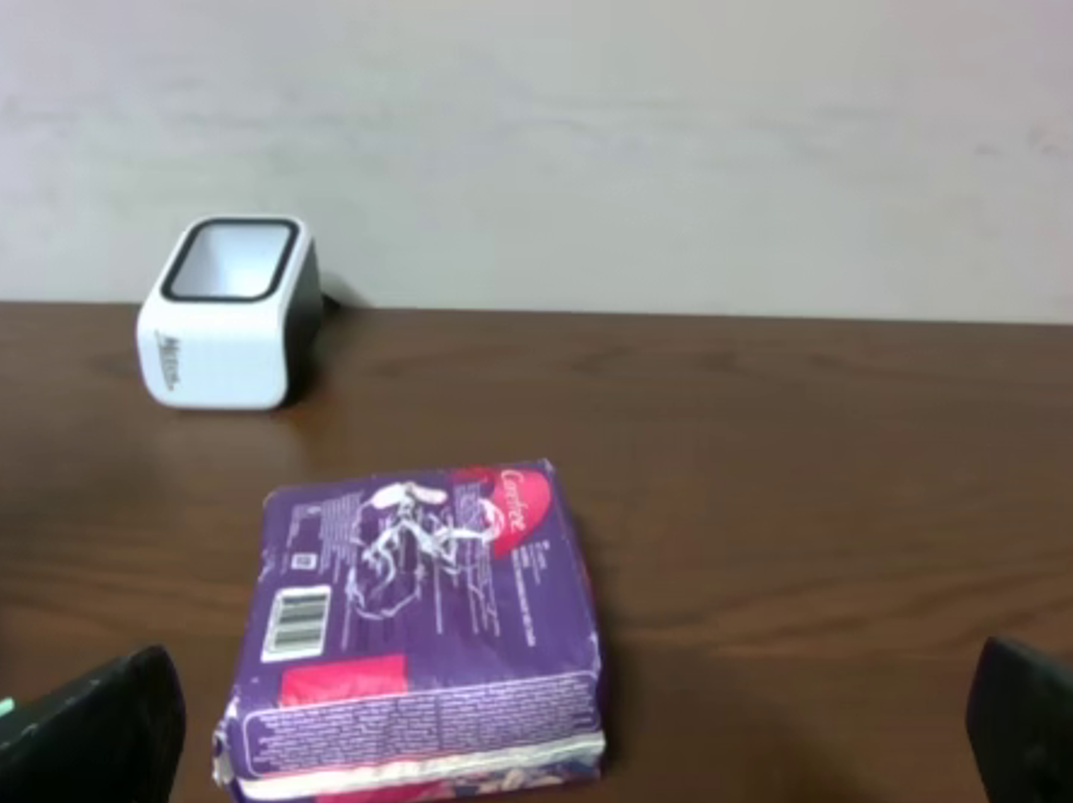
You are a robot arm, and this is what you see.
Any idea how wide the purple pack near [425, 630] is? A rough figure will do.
4 in
